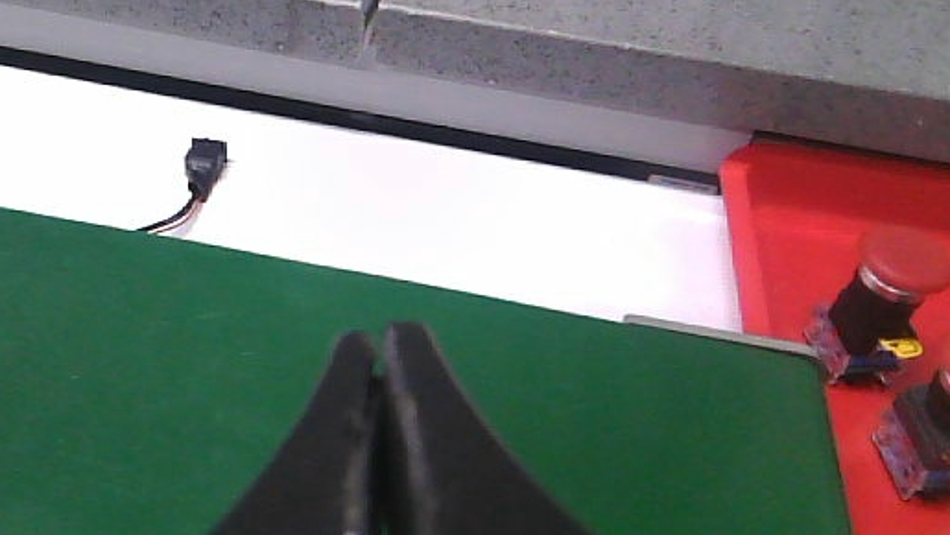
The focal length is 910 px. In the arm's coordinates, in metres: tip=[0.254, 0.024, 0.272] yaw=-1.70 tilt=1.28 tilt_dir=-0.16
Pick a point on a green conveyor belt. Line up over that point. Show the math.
Green conveyor belt: at (39, 399)
Going straight down, the gripper lands: below the image
Offset right in the image: about -0.110 m
Offset up in the image: about 0.134 m
Image right, in the arm's axes = (cos(yaw), sin(yaw)) = (cos(-1.70), sin(-1.70)) = (-0.129, -0.992)
Image up, in the arm's axes = (-sin(yaw), cos(yaw)) = (0.992, -0.129)
Move = offset right * image right + offset up * image up = -0.110 * (-0.129, -0.992) + 0.134 * (0.992, -0.129) = (0.147, 0.092) m
Goal = tip + move = (0.254, 0.024) + (0.147, 0.092) = (0.401, 0.116) m
Length of the move = sqrt(0.147^2 + 0.092^2) = 0.173 m
Lined up before the move (within 0.02 m)? 0.173 >= 0.02, so no
